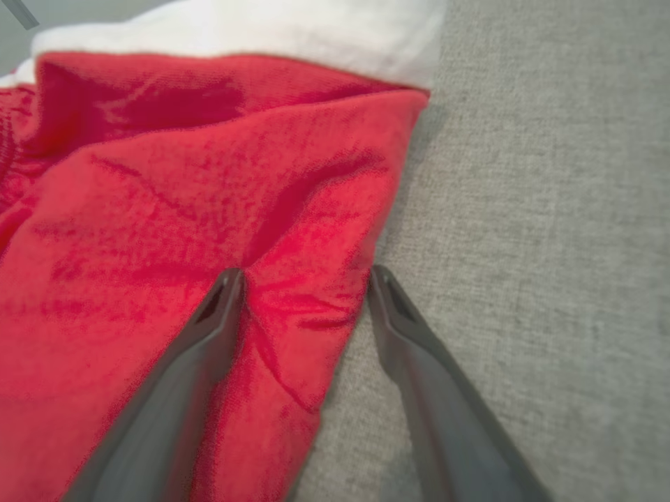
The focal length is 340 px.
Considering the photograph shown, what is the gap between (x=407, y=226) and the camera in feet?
0.326

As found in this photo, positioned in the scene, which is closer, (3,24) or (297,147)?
(297,147)

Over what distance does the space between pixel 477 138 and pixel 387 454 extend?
0.302 feet

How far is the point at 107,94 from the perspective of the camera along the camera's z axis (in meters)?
0.090

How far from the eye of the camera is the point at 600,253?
8.7cm

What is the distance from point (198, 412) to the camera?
6.9 centimetres

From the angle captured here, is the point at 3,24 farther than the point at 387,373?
Yes

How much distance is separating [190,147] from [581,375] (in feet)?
0.348

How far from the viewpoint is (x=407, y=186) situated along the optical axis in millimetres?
106

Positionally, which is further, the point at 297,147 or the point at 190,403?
the point at 297,147

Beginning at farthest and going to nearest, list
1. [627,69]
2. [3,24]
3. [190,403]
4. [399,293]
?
[3,24], [627,69], [399,293], [190,403]

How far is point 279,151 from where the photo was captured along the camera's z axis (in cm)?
9.2

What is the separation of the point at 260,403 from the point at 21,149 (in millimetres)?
111

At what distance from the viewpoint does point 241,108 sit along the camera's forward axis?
9.5 centimetres

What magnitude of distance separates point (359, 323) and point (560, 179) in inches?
2.62

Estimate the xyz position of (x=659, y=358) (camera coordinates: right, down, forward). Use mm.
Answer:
(65, 22, 75)

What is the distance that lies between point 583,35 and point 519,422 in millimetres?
135

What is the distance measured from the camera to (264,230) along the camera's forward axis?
9.7 cm

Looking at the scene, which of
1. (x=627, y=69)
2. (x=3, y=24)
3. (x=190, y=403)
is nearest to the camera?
(x=190, y=403)

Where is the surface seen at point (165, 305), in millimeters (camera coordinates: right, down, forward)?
(-49, 16, 95)

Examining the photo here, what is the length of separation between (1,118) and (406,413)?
146 mm

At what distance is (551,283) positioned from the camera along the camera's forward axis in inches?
3.37

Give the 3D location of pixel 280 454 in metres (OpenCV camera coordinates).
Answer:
(-0.012, 0.044, 0.074)
